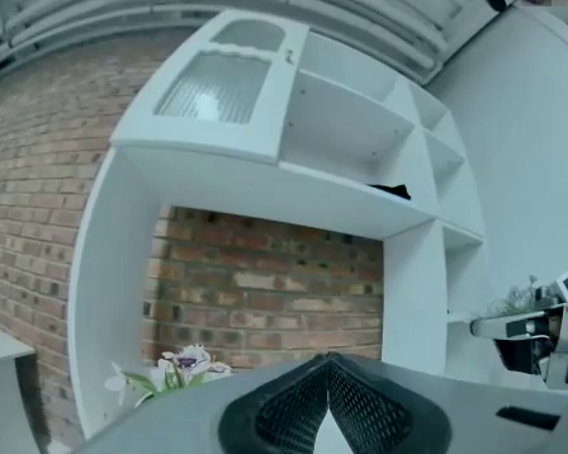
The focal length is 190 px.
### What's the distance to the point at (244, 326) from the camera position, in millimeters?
507

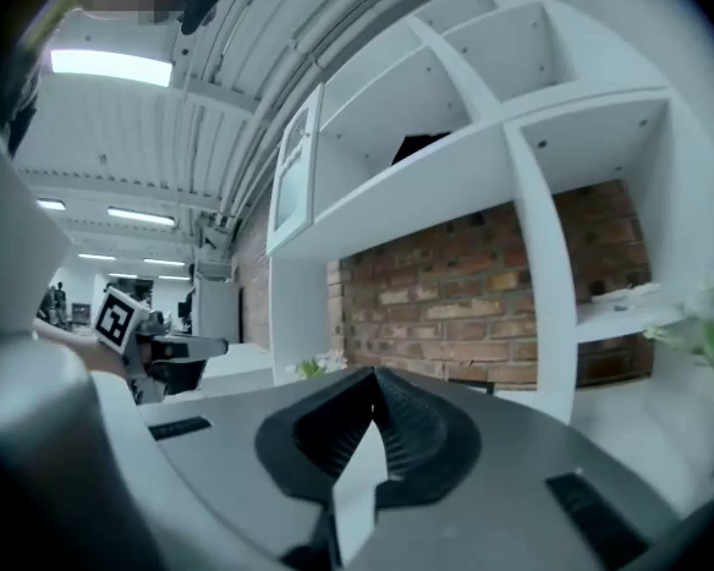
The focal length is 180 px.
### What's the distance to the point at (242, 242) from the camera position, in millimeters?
2711

